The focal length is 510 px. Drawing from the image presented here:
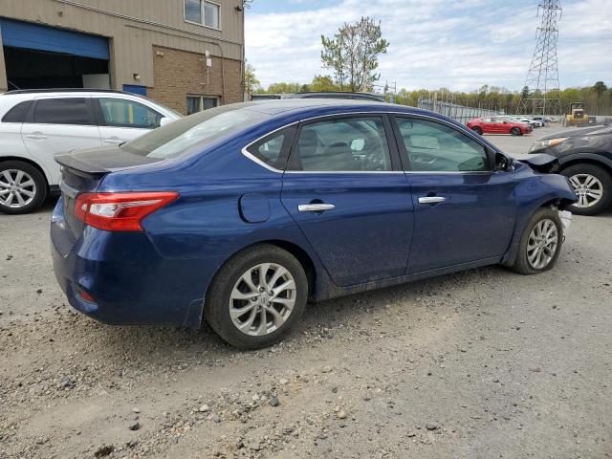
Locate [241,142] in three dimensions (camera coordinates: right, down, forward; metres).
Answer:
(-0.40, -0.54, 3.16)

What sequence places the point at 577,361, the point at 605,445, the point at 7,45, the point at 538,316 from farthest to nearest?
the point at 7,45, the point at 538,316, the point at 577,361, the point at 605,445

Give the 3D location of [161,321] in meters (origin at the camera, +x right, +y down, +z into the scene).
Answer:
(-0.84, 0.54, 2.95)

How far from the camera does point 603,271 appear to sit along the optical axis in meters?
5.12

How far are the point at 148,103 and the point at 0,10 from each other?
22.8 feet

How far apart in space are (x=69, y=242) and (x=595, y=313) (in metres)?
3.91

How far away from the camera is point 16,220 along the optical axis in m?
6.71

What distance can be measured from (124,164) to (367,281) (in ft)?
6.03

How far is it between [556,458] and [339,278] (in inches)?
65.4

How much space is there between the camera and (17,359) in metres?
3.16

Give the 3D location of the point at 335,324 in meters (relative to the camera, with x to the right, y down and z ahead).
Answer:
(0.22, 0.70, 3.75)

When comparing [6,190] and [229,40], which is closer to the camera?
[6,190]

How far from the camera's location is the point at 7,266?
4816mm

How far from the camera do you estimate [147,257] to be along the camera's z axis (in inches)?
110

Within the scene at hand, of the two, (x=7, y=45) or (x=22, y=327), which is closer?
(x=22, y=327)

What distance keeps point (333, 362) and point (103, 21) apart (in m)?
14.6

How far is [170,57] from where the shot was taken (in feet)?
56.4

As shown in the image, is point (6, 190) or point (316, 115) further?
point (6, 190)

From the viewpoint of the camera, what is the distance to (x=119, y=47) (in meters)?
15.2

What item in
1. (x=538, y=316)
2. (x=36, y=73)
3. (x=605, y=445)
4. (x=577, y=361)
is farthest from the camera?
(x=36, y=73)

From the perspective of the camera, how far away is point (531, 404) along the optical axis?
110 inches

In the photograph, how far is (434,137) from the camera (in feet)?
13.4

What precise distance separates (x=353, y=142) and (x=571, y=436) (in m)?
2.21
